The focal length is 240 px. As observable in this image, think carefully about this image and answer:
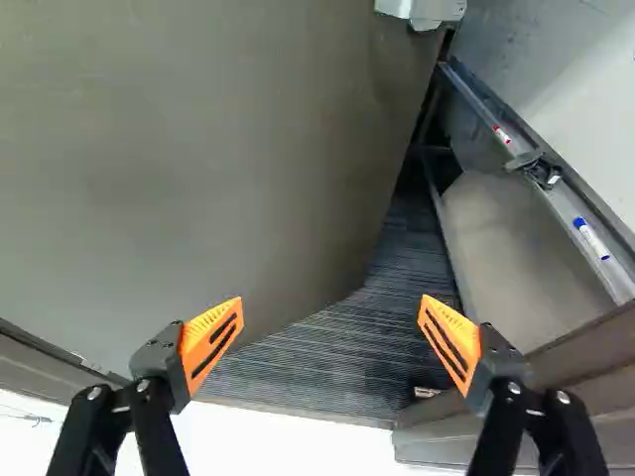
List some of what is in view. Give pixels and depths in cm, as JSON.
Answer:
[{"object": "marker", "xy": [593, 240], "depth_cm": 50.9}, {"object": "ledge", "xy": [561, 199], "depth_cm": 60.7}]

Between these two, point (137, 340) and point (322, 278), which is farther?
point (322, 278)

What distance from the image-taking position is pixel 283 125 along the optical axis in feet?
1.326

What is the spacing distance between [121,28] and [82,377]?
2.503ft

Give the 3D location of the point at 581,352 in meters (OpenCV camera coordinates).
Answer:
(0.282, 0.115, 0.250)

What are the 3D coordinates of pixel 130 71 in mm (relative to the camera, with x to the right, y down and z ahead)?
(-227, -205, 268)

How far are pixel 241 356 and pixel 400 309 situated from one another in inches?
28.43

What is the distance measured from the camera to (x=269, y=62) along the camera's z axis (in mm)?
331

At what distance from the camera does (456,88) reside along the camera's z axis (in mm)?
1230

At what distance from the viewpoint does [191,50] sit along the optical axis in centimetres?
28.2

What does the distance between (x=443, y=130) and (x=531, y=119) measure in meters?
1.182

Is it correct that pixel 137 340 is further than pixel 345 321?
No

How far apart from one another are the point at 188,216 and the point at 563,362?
0.590 meters

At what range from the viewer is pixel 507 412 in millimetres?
93

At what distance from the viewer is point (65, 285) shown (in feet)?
1.329

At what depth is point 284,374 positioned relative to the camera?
0.910 meters

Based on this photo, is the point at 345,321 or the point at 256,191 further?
the point at 345,321

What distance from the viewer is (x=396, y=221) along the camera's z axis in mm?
1508
